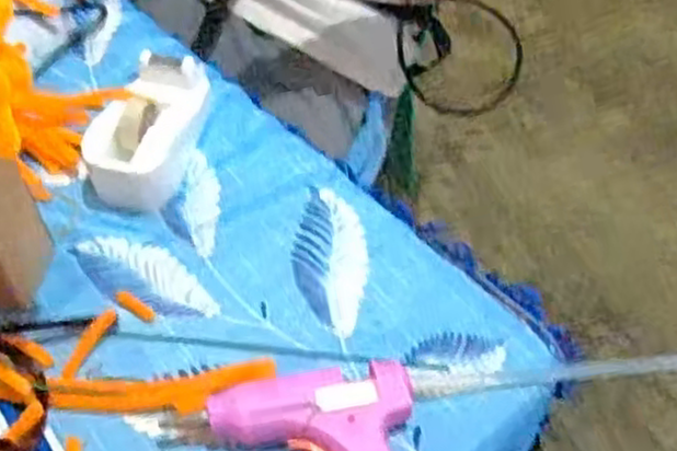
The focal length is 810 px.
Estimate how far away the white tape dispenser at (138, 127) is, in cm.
51.2
